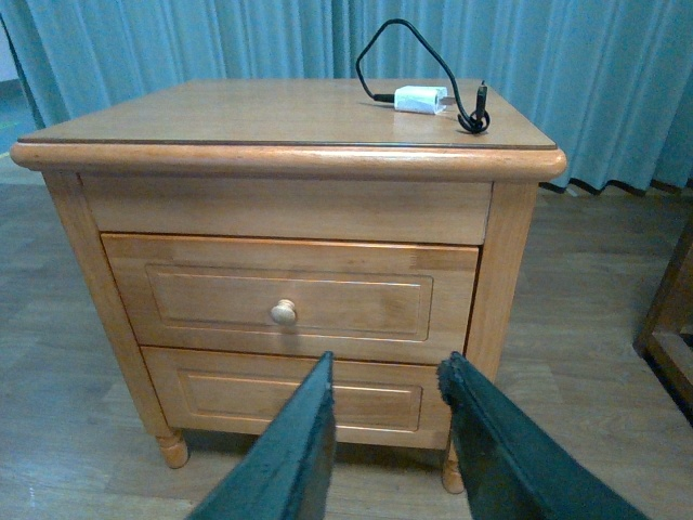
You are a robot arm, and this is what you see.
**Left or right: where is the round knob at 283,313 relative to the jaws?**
left

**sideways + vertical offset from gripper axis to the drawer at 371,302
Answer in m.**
right by 0.015 metres; down by 0.178 metres

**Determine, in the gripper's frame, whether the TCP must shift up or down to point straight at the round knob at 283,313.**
down

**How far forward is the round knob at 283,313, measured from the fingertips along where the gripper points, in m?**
approximately 0.268 metres

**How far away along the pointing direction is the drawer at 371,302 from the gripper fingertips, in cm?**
approximately 27.7 centimetres

